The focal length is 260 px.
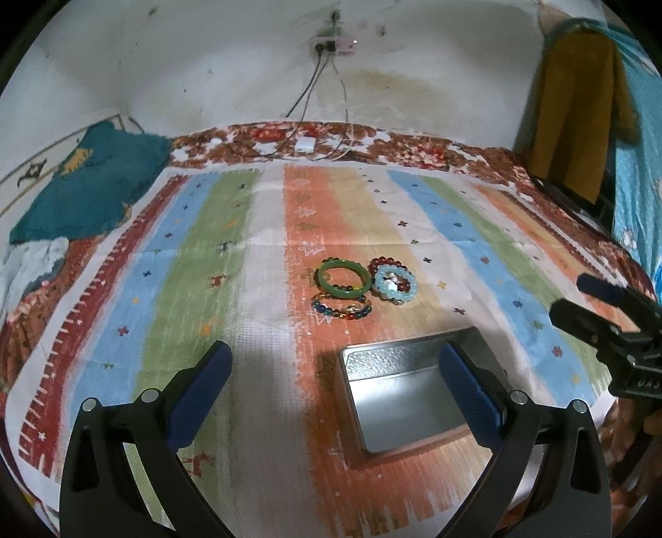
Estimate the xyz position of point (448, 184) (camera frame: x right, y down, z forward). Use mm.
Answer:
(385, -304, 770)

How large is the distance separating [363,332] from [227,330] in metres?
0.16

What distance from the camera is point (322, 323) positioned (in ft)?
0.98

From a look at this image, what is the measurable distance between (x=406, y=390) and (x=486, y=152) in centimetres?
125.6

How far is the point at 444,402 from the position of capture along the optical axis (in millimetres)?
223

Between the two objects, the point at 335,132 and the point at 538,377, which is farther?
the point at 335,132

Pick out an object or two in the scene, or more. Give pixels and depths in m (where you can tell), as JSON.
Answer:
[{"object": "striped mat", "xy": [232, 256], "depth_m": 0.378}, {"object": "teal pillow", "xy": [87, 186]}, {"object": "multicoloured bead bracelet", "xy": [341, 311]}, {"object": "pale blue bead bracelet", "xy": [394, 283]}, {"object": "open empty metal tin", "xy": [404, 397], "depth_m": 0.228}, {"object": "green bangle", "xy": [344, 284]}]

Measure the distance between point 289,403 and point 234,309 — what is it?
0.460ft

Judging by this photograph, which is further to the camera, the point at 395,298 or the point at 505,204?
the point at 505,204

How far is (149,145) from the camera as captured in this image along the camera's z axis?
24.68 inches

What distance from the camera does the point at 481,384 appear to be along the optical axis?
0.236 ft

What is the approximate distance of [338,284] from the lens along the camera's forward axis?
358mm

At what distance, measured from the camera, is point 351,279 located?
367mm

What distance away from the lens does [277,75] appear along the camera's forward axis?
0.79 metres

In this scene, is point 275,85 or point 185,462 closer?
point 185,462

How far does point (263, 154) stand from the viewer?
785mm

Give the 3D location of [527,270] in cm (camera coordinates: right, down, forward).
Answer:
(41.7, -0.6, 43.6)

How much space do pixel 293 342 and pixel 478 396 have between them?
228 mm
